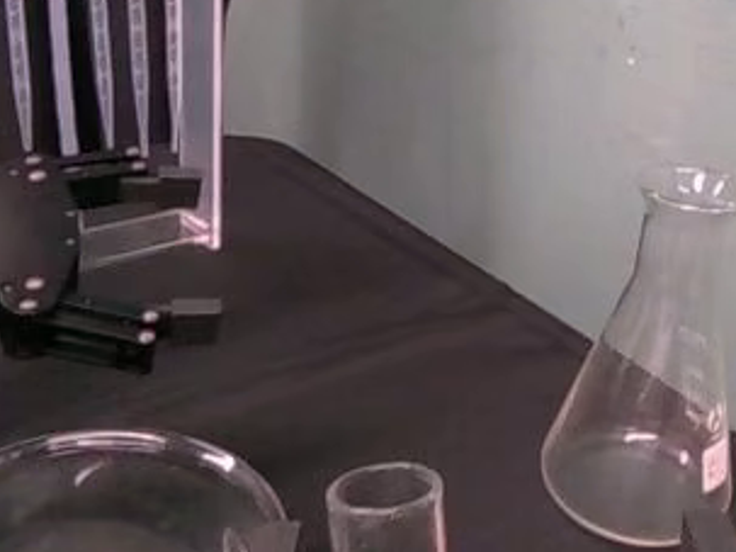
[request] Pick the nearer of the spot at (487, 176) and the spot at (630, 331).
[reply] The spot at (630, 331) is closest.
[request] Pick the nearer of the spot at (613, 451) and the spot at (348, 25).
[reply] The spot at (613, 451) is closest.
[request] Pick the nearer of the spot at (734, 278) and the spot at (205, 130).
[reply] The spot at (205, 130) is closest.
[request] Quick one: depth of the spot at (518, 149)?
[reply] The camera is 1037 millimetres from the spot at (518, 149).
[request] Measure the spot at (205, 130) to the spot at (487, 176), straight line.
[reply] About 523 millimetres.
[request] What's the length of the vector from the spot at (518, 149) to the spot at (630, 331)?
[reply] ~656 millimetres
